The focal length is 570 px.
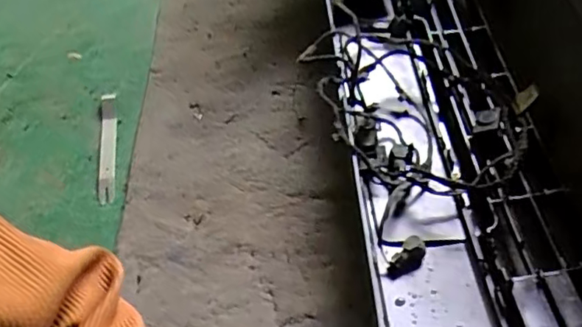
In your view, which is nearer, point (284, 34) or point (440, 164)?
point (440, 164)

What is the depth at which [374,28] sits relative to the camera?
3.410ft

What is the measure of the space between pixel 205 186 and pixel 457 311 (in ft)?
1.272

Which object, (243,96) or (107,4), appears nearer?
(243,96)

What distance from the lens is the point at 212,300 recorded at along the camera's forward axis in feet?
2.351

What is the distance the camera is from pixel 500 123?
865 millimetres

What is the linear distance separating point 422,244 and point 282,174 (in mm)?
231

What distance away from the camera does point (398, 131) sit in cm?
88.6

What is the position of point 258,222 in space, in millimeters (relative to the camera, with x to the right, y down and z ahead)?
(-46, 84, 799)

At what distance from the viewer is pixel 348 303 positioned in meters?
0.715

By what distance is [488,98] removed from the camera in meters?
0.871

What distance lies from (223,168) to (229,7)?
0.463m

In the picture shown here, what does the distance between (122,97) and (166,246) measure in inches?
12.71

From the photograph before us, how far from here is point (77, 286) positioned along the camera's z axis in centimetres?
33.0

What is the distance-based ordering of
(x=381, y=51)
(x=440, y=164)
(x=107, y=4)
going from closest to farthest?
(x=440, y=164) → (x=381, y=51) → (x=107, y=4)

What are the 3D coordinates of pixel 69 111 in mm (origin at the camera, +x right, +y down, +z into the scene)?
(-365, -86, 933)

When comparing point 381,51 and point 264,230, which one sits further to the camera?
point 381,51

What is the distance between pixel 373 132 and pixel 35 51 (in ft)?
2.053

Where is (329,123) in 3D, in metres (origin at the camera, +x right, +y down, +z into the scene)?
(0.064, -0.067, 0.940)

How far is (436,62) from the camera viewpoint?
3.154 feet

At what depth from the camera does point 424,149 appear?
89.0 cm

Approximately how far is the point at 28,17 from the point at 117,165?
1.318ft

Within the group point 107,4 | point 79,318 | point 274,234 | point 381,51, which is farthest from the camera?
point 107,4
